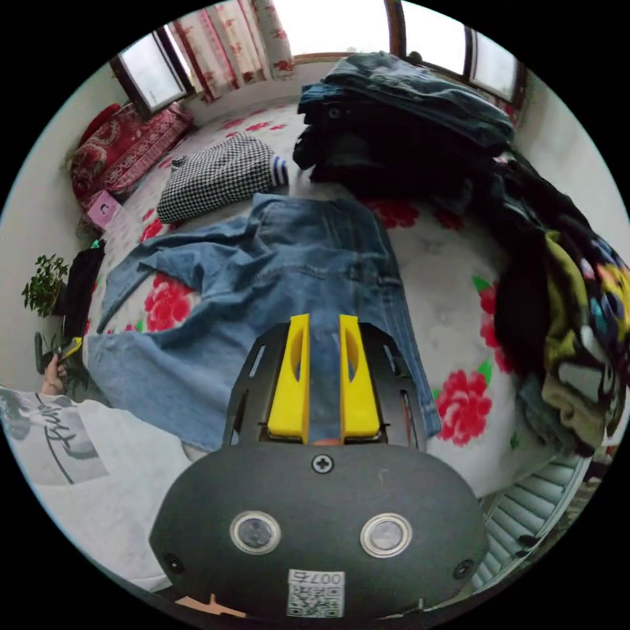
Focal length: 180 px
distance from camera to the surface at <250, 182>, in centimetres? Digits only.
37.8
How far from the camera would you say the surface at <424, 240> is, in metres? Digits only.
0.332
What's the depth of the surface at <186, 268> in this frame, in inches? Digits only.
14.5
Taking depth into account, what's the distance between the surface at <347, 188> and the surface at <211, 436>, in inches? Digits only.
24.3
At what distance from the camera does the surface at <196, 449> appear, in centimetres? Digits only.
26.8
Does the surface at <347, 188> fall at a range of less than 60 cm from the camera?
yes
